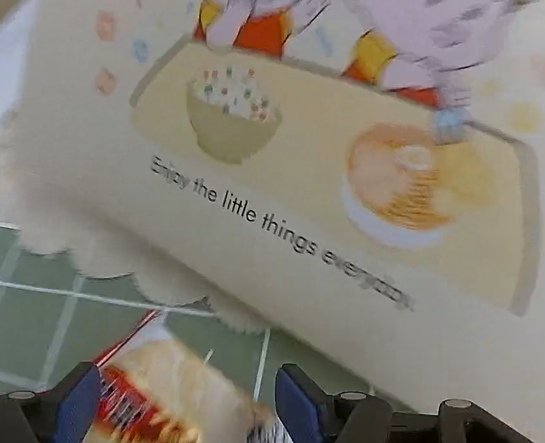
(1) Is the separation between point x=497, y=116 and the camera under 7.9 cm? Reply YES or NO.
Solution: NO
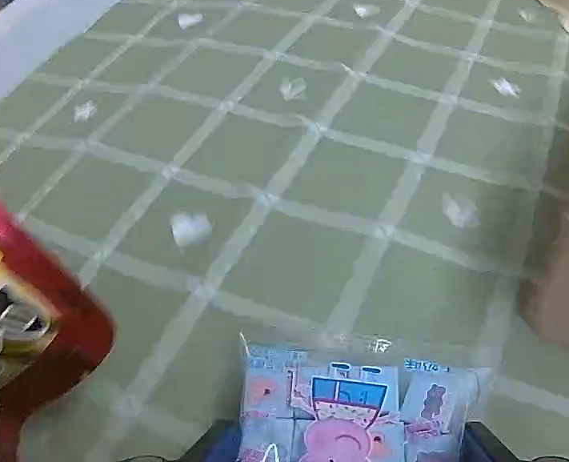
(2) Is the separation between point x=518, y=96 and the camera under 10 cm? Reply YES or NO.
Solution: NO
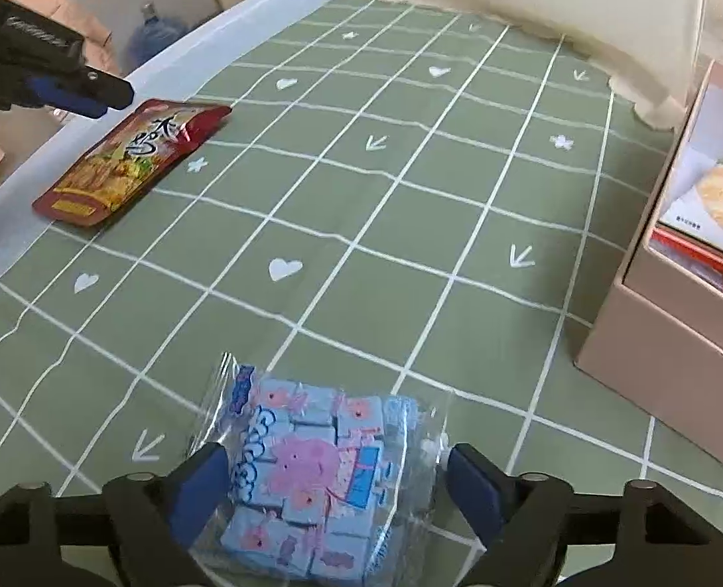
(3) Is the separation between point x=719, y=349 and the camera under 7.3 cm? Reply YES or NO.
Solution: NO
